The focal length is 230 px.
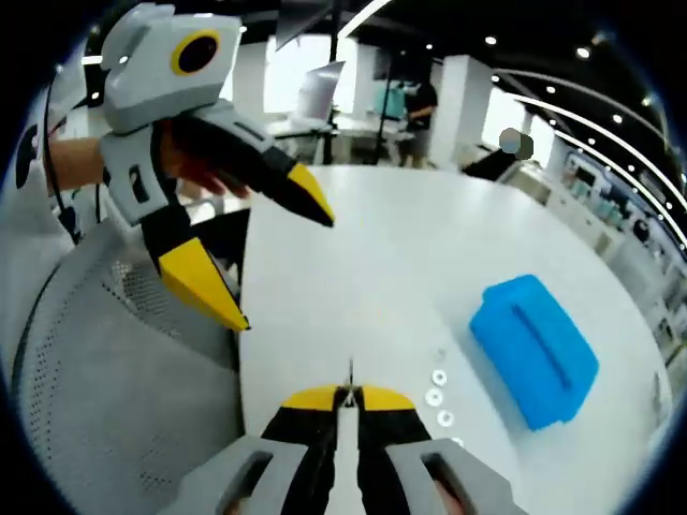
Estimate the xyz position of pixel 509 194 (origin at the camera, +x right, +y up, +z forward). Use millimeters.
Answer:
(665, 322, 717)

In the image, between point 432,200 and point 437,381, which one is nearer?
point 437,381

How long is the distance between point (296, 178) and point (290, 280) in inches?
6.05

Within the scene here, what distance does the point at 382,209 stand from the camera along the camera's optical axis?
17.17 inches

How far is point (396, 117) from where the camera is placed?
1.429 metres

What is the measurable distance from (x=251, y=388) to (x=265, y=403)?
1.9 cm

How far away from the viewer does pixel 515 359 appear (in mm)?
164

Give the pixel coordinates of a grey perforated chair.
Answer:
(108, 366)

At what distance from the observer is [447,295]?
27.1cm

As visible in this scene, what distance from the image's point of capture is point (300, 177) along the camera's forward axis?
14.1 centimetres

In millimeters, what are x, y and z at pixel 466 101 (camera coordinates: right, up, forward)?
(1896, 2728, 2457)

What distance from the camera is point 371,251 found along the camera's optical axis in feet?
1.070

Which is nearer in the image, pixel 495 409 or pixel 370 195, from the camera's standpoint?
pixel 495 409

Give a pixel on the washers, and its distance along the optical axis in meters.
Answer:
[435,398], 0.172 meters

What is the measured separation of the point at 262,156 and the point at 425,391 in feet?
0.746

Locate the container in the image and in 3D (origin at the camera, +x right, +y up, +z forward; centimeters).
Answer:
(534, 348), at (23.8, -9.5, 20.5)

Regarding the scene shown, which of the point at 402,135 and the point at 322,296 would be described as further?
the point at 402,135

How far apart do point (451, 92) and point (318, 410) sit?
14.033ft

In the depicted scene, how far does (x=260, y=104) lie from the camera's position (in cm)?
290.2

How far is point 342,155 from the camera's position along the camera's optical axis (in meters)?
2.518
